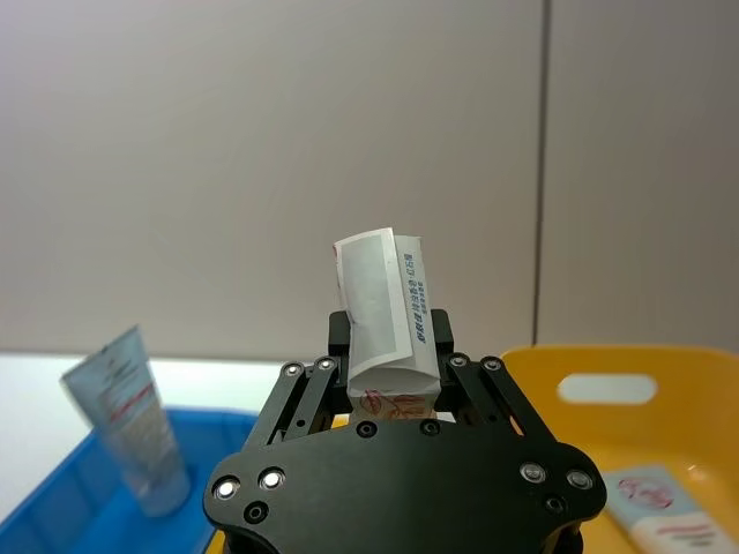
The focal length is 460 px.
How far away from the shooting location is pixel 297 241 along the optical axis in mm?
487

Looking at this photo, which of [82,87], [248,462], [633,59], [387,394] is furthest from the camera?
[82,87]

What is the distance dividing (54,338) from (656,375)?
2.422 ft

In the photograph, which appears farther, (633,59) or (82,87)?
(82,87)

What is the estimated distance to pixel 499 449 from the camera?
113mm

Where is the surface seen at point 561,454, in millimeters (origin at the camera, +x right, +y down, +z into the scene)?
(47, 44, 111)

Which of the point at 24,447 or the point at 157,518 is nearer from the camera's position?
the point at 157,518

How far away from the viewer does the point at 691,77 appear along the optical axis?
34.9 cm

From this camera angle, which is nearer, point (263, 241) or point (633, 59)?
point (633, 59)

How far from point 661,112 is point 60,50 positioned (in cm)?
55.5

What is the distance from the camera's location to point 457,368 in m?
0.150

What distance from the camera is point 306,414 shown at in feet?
0.448

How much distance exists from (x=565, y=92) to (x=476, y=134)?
7.7 centimetres

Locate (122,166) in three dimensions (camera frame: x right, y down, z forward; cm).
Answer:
(-27.0, -11.8, 48.9)

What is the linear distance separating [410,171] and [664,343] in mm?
312

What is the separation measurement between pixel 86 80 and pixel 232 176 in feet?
0.570

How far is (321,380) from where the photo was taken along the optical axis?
0.148 meters

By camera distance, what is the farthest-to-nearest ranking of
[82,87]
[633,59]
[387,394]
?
1. [82,87]
2. [633,59]
3. [387,394]

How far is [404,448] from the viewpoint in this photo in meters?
0.114

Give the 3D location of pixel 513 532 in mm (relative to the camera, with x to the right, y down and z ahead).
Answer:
(29, 53, 93)

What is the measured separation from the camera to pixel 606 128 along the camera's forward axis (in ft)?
1.232

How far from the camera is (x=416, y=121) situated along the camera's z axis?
405mm

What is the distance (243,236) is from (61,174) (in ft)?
0.733
